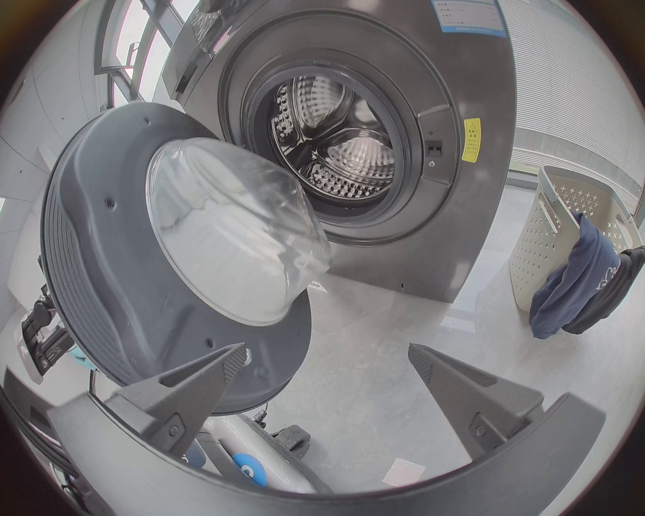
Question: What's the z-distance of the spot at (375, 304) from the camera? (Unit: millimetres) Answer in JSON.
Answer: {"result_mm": 567}

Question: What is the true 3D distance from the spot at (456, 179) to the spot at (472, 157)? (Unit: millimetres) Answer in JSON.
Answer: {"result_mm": 40}

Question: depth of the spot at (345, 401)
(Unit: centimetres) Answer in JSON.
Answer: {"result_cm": 41.7}

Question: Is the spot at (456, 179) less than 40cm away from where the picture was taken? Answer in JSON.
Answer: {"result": true}

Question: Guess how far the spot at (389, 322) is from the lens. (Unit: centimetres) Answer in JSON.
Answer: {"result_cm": 51.3}

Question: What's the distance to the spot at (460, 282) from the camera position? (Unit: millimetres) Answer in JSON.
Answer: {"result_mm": 354}

